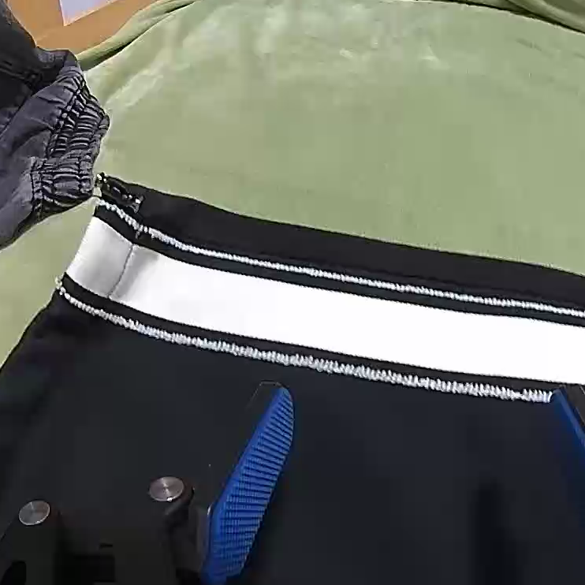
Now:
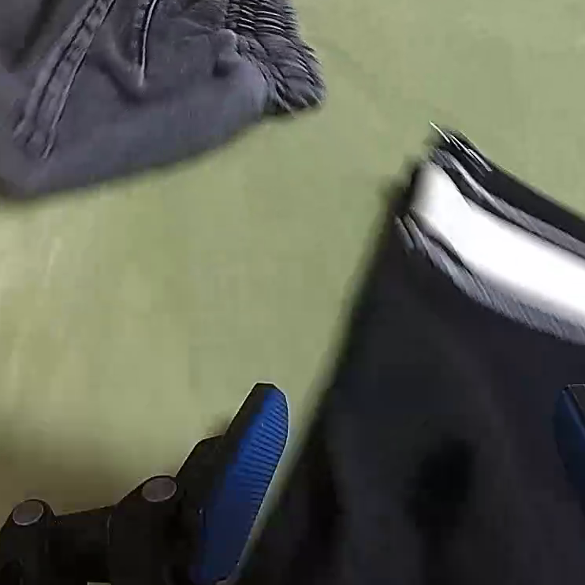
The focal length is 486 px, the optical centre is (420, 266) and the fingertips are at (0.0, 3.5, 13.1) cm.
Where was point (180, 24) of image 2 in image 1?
[15, 160]
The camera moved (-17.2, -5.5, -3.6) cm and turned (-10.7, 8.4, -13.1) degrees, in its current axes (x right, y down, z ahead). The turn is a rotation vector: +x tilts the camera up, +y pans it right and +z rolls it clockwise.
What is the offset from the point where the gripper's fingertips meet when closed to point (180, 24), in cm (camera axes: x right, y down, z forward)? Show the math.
Match in image 1: (15, 160)
Lens distortion: too large to triangulate
Depth ≈ 22.3 cm
Right of the camera ≈ -13.5 cm
Down from the camera ≈ -13.6 cm
Offset = (right, down, depth) − fingertips = (-13.5, -13.6, 22.3) − (0.0, 3.5, 13.1) = (-13.5, -17.1, 9.2) cm
If I closed now, would that point be between the fingertips? no
